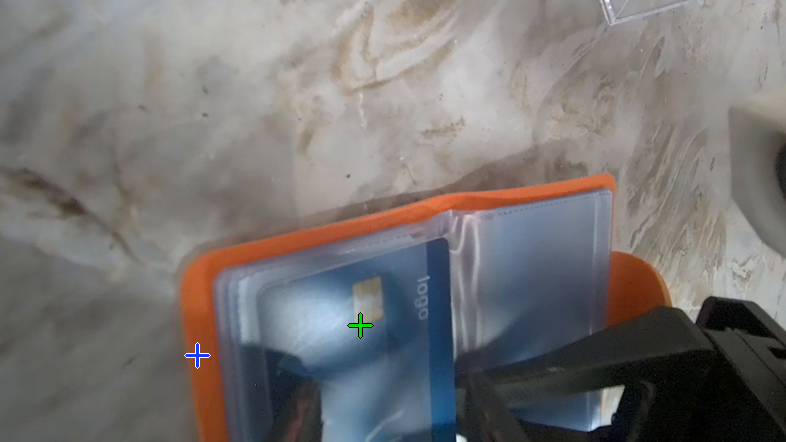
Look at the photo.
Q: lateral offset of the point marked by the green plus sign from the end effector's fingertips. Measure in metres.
0.007 m to the left.
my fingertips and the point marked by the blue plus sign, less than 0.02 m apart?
No.
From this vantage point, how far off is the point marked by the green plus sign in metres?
0.102 m.
